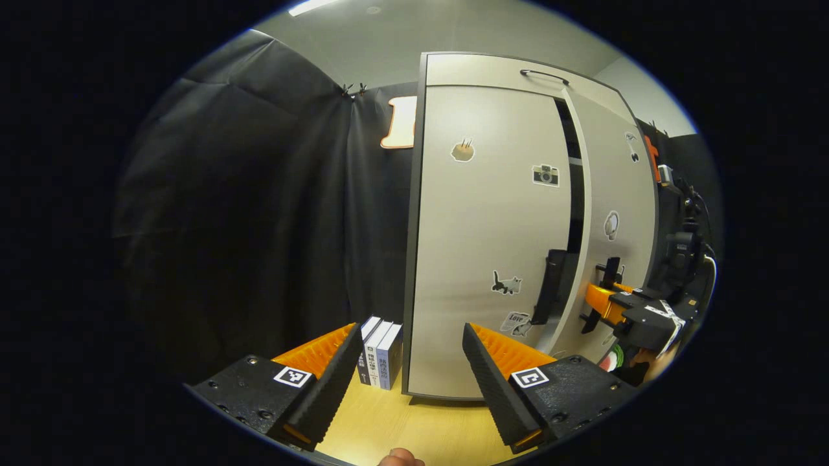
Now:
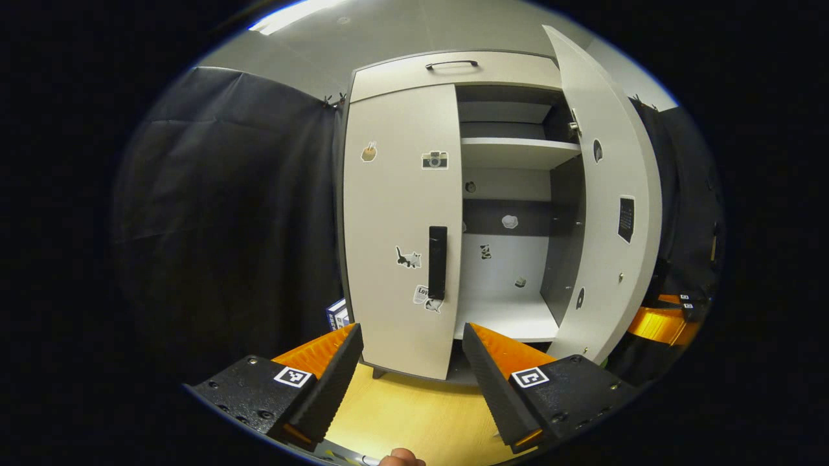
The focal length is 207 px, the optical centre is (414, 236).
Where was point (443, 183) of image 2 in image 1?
[554, 202]
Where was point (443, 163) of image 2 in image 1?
[554, 180]
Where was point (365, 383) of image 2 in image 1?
[403, 410]
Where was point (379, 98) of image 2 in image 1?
[468, 90]
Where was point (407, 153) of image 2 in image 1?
[512, 160]
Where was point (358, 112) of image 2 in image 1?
[441, 100]
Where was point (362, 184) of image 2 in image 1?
[452, 189]
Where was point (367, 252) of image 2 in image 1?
[451, 277]
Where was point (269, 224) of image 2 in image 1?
[273, 229]
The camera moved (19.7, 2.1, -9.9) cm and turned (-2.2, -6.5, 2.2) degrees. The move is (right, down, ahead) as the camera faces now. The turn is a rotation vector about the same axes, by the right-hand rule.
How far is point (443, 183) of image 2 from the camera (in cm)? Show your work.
Match in image 1: (554, 202)
Lens distortion: too large to triangulate
Depth by eye ~ 34.2 cm
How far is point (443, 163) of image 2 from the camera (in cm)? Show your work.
Match in image 1: (554, 180)
Lens distortion: too large to triangulate
Depth by eye ~ 33.6 cm
